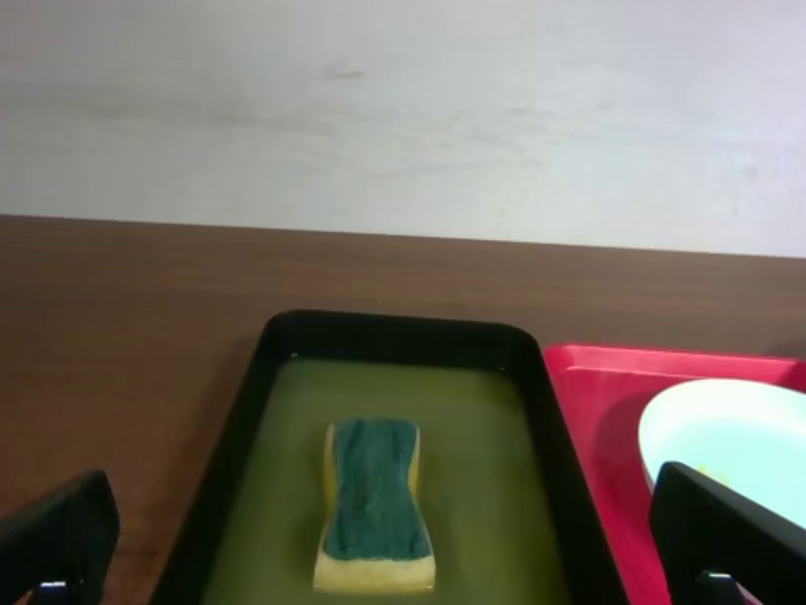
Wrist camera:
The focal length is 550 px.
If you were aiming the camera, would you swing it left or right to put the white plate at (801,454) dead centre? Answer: right
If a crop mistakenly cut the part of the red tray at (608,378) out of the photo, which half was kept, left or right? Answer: left
